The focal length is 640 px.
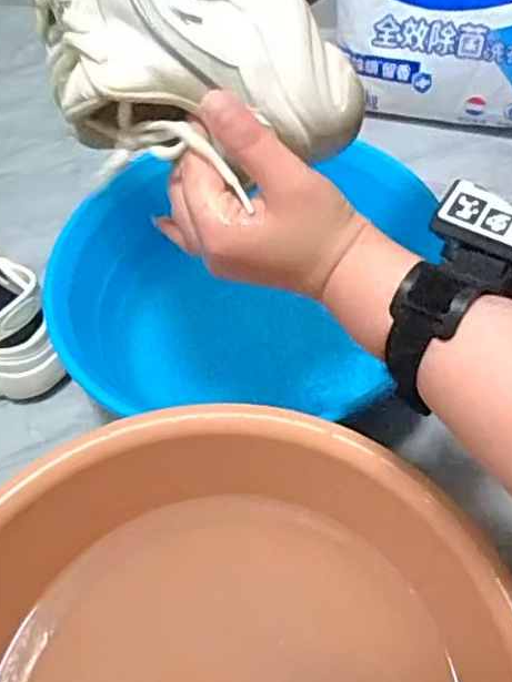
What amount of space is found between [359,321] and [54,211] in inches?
23.17

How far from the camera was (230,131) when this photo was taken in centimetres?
30.7

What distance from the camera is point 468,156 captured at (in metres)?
0.775

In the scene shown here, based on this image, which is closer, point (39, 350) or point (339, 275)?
point (339, 275)

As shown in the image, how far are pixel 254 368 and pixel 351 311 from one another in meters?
0.279

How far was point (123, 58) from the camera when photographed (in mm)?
314

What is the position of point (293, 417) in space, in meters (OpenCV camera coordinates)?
(0.027, 0.054, 0.443)

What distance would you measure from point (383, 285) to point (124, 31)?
0.573 ft

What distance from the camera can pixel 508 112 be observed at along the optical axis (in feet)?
2.506

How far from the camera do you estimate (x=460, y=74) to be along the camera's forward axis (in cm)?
75.4

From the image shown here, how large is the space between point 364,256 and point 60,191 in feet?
2.012

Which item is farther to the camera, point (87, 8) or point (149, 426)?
point (149, 426)

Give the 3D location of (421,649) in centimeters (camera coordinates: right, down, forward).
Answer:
(13.2, 24.6, 50.1)

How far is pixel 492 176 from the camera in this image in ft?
2.498

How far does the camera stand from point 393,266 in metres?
0.308

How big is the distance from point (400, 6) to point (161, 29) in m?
0.524

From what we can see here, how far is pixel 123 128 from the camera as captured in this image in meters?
0.336

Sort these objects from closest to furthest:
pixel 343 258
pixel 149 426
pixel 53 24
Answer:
1. pixel 343 258
2. pixel 53 24
3. pixel 149 426

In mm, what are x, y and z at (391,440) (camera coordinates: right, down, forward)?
(117, 87, 547)

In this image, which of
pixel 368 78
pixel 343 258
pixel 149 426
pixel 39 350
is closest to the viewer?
pixel 343 258

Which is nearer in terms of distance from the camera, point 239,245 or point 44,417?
point 239,245

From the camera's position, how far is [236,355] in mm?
604

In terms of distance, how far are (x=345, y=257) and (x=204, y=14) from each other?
141 millimetres
